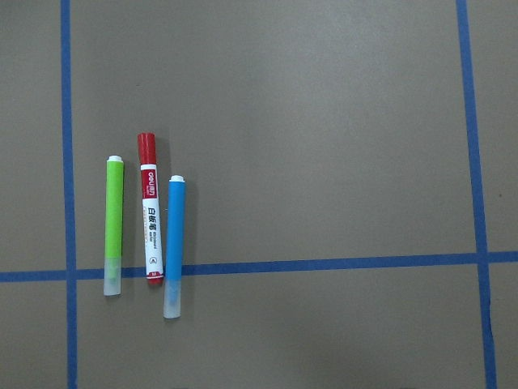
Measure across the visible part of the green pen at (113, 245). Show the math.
Physical size ≈ 13.5 cm
Edges: (112, 295), (115, 156)
Size in pixels = sqrt((115 - 112)^2 + (295 - 156)^2) = 139 px
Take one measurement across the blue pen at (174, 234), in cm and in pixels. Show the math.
Physical size ≈ 13.4 cm
Edges: (171, 318), (177, 175)
Size in pixels = sqrt((177 - 171)^2 + (318 - 175)^2) = 143 px
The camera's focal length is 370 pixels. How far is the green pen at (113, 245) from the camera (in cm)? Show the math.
Distance = focal length * physical size / size in pixels = 370 * 13.5 / 139 = 35.9 cm
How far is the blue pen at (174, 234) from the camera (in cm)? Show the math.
Distance = focal length * physical size / size in pixels = 370 * 13.4 / 143 = 34.7 cm
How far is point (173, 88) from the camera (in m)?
0.375
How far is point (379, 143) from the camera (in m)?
0.360
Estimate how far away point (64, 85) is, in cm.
38.1
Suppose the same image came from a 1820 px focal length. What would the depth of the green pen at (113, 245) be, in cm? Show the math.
Distance = focal length * physical size / size in pixels = 1820 * 13.5 / 139 = 176.8 cm
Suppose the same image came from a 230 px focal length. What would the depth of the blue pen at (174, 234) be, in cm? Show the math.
Distance = focal length * physical size / size in pixels = 230 * 13.4 / 143 = 21.6 cm
